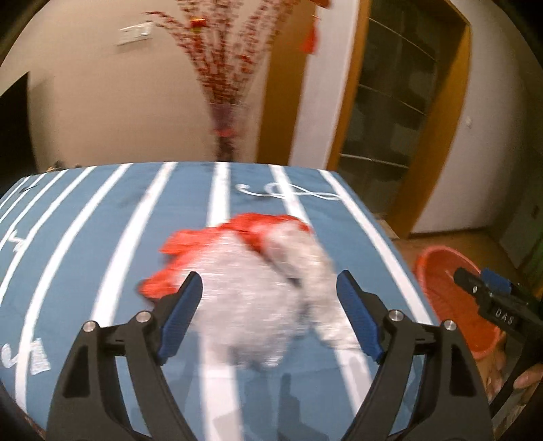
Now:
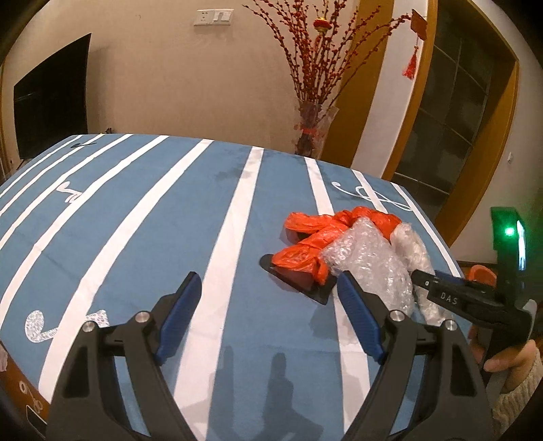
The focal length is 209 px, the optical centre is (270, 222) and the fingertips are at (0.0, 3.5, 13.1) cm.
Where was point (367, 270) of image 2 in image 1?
[211, 298]
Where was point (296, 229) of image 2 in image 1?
[168, 251]
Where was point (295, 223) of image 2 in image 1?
[169, 245]
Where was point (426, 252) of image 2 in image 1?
[321, 254]
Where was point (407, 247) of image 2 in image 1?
[287, 251]
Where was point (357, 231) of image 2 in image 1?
[213, 248]
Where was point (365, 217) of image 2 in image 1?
[229, 229]
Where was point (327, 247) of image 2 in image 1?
[183, 270]
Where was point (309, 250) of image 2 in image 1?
[169, 274]
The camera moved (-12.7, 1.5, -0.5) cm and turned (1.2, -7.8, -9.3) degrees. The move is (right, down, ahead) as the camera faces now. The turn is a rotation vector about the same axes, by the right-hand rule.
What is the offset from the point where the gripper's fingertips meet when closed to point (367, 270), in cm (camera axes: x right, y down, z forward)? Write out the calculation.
Same point in image 1: (211, 298)
Lens distortion: too large to triangulate
Estimated depth ~ 17.0 cm
Right of the camera ~ 8.8 cm
Down from the camera ~ 4.4 cm
From the fingertips = (right, down, depth) - fingertips = (8.8, 4.4, 17.0) - (0.0, 3.5, 13.1) = (8.8, 0.9, 3.9) cm
Would closing now pinch that exact spot? no
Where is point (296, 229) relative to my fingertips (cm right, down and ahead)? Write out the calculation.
Same point in image 1: (168, 251)
Lens distortion: too large to triangulate
Estimated depth ~ 25.1 cm
Right of the camera = (x - centre x) * depth / focal length = (296 - 270) * 25.1 / 209 = 3.1 cm
Down from the camera = (y - centre y) * depth / focal length = (229 - 222) * 25.1 / 209 = 0.8 cm
From the fingertips = (right, down, depth) - fingertips = (3.1, 0.8, 25.1) - (0.0, 3.5, 13.1) = (3.1, -2.7, 12.0) cm
Would closing now pinch that exact spot? no
